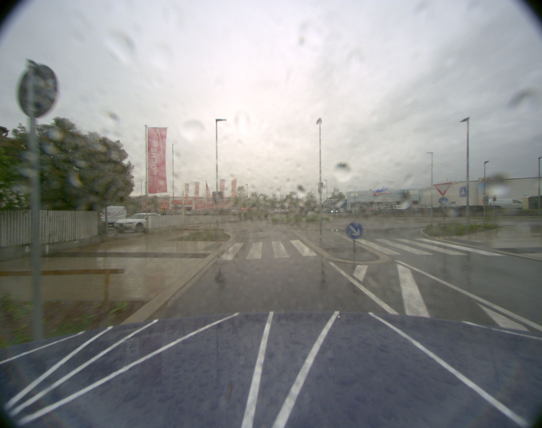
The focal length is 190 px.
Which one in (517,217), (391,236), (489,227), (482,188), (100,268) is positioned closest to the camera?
(100,268)

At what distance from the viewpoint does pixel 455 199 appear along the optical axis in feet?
152

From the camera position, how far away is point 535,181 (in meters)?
38.6

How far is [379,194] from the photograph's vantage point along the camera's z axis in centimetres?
5325

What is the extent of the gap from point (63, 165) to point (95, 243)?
394 centimetres

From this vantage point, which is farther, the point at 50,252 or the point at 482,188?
the point at 482,188

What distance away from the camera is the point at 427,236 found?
10.9 metres

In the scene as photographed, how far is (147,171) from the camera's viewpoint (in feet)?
48.1

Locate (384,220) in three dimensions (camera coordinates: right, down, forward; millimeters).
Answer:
(15002, 863, 25295)

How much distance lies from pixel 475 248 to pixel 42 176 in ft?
58.4

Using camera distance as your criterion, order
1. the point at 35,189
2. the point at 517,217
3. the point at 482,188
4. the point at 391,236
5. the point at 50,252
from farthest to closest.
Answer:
the point at 391,236
the point at 482,188
the point at 517,217
the point at 35,189
the point at 50,252

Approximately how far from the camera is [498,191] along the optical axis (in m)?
40.8

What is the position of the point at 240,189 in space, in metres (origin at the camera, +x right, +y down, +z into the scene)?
(-10.40, -8.49, 66.93)

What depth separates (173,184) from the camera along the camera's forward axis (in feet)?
60.5

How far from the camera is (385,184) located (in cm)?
5258

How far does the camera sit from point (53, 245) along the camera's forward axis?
7613mm

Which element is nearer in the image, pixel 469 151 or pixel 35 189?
pixel 35 189

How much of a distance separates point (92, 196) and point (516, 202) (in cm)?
5412

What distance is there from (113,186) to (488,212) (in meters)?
45.3

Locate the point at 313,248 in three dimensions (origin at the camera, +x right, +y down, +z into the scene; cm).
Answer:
(187, 150, 835)

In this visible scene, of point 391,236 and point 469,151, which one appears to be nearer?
point 469,151

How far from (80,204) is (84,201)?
11.0 inches

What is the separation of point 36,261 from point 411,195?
206 feet
